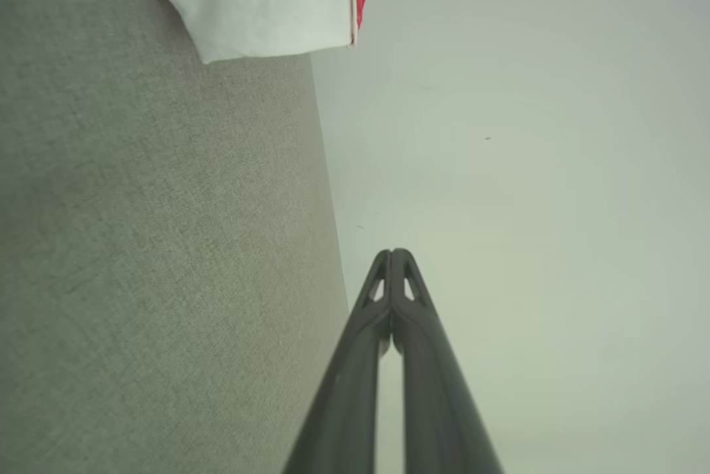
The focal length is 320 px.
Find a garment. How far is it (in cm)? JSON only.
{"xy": [265, 29], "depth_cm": 13.8}
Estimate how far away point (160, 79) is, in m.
0.14
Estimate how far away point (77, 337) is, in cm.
11.4
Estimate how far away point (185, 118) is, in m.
0.16
